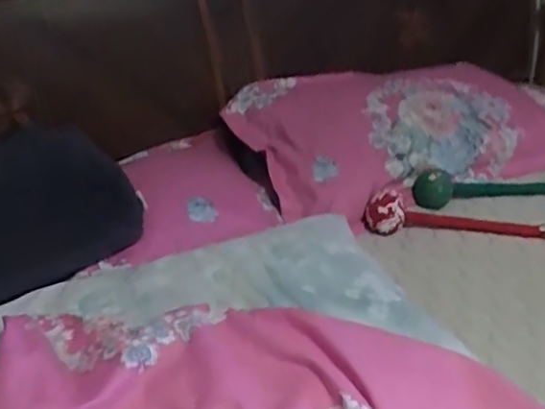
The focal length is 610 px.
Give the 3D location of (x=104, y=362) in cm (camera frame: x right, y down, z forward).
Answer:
(-19.9, 18.6, 72.9)

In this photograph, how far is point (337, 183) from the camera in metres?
1.162

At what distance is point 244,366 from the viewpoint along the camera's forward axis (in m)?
0.691

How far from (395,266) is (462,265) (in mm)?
112

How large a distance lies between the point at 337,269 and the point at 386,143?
1.168 feet

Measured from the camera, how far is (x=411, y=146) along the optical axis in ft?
3.870

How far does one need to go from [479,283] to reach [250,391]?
0.483 meters

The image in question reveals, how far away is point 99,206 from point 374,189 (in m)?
0.534

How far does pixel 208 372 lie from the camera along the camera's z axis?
2.277ft

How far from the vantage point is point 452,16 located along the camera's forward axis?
1604 mm

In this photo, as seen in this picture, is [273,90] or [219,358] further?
[273,90]

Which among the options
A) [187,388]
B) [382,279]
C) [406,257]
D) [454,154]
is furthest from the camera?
[454,154]

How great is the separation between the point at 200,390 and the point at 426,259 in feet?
1.684

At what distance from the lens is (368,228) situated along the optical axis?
111.4cm

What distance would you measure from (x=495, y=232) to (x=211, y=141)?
0.583 m

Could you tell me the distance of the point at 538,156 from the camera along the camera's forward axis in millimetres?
1244

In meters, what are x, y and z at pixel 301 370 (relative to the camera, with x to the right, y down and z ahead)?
(0.033, 0.185, 0.685)

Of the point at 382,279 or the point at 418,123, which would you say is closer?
the point at 382,279

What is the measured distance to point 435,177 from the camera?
1.146 m

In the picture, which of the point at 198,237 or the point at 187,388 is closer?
the point at 187,388

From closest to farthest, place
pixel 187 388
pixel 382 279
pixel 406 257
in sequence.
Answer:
1. pixel 187 388
2. pixel 382 279
3. pixel 406 257

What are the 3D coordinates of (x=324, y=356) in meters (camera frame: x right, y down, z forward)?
(0.060, 0.175, 0.705)

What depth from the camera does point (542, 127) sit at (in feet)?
4.128
